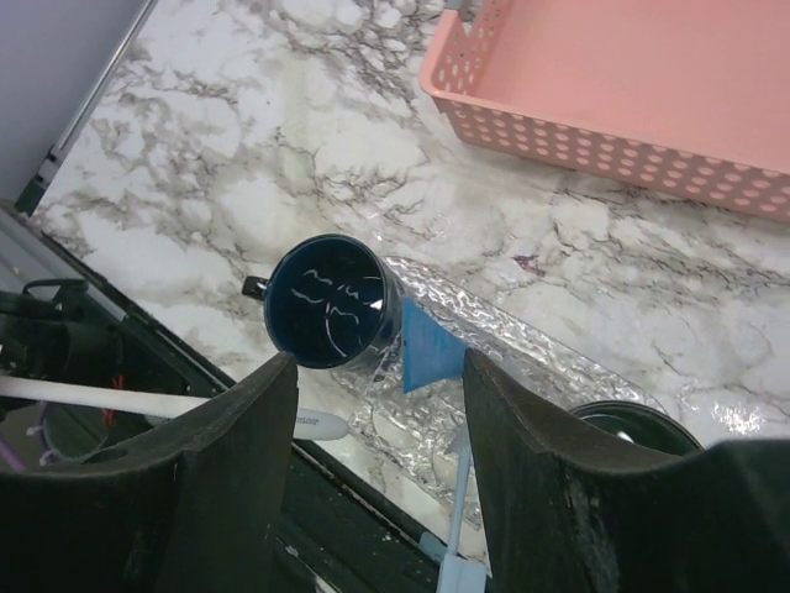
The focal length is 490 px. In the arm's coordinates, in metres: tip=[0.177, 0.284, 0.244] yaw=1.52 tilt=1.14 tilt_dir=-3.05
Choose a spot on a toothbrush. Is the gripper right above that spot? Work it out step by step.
Toothbrush: pixel (316, 425)
Going straight down, the gripper lands at: (487, 396)
Gap right in the picture: about -0.069 m
Gap up in the picture: about -0.019 m
Picture right, in the arm's axes = (cos(yaw), sin(yaw)) = (cos(1.52), sin(1.52)) = (0.051, 0.999)
Picture up, in the arm's axes = (-sin(yaw), cos(yaw)) = (-0.999, 0.051)
Move = gap right * picture right + gap up * picture up = -0.069 * (0.051, 0.999) + (-0.019) * (-0.999, 0.051) = (0.015, -0.070) m
New position = tip + move = (0.177, 0.284) + (0.015, -0.070) = (0.192, 0.214) m
Length of the move = sqrt(0.015^2 + (-0.070)^2) = 0.072 m
Lined up (within 0.02 m)? 0.072 >= 0.02, so no
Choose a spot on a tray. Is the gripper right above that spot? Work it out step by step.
Tray: pixel (657, 95)
Going straight down, the gripper lands at: (487, 396)
Gap right in the picture: about 0.142 m
Gap up in the picture: about 0.216 m
Picture right, in the arm's axes = (cos(yaw), sin(yaw)) = (cos(1.52), sin(1.52)) = (0.051, 0.999)
Picture up, in the arm's axes = (-sin(yaw), cos(yaw)) = (-0.999, 0.051)
Move = gap right * picture right + gap up * picture up = 0.142 * (0.051, 0.999) + 0.216 * (-0.999, 0.051) = (-0.209, 0.153) m
New position = tip + move = (0.177, 0.284) + (-0.209, 0.153) = (-0.032, 0.437) m
Length of the move = sqrt((-0.209)^2 + 0.153^2) = 0.259 m
Lined up (within 0.02 m)? 0.259 >= 0.02, so no
